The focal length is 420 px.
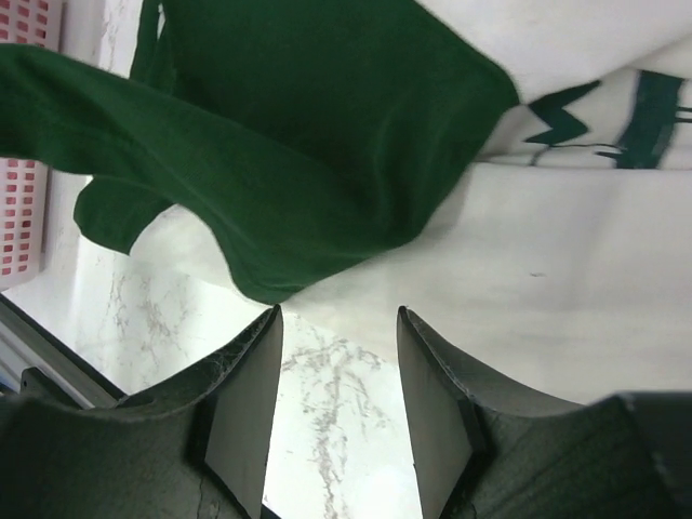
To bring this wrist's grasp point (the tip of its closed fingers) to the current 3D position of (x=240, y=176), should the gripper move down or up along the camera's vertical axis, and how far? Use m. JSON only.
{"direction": "up", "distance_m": 0.051}

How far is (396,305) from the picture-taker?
0.665 ft

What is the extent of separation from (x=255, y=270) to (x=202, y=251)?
0.206 feet

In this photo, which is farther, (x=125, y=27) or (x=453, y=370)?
(x=125, y=27)

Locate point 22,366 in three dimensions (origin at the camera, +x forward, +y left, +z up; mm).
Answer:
(427, 329, -108)

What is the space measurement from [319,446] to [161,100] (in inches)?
7.70

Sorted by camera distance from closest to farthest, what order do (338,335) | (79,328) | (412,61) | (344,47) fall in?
(412,61) < (344,47) < (338,335) < (79,328)

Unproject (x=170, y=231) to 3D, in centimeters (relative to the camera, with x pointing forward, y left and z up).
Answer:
(25.6, 10.6, 1.7)

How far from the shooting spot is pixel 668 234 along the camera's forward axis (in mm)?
140

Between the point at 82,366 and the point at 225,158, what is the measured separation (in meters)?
0.322

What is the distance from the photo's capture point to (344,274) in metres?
0.205

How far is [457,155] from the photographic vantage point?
16.4cm

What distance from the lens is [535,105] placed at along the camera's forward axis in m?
0.173

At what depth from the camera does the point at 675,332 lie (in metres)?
0.141

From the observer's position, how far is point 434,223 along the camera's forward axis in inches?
7.06

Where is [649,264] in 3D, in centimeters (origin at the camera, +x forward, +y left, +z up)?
(14.3, -10.5, -0.1)

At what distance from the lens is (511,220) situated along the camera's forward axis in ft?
0.545

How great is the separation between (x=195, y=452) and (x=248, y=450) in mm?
36

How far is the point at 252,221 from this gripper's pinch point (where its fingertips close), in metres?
0.050

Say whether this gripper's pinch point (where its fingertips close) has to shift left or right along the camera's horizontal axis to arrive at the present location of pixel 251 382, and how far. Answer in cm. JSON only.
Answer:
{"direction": "left", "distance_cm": 2.0}

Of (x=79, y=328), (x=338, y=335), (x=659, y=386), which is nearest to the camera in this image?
(x=659, y=386)

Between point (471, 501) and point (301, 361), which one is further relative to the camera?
point (301, 361)

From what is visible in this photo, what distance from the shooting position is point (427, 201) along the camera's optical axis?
0.172 m

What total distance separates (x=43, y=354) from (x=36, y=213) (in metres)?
0.138

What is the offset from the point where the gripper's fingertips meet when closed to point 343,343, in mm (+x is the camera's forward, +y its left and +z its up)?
(81, -1, -24)

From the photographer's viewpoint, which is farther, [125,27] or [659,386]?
[125,27]

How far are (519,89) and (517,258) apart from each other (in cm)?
6.3
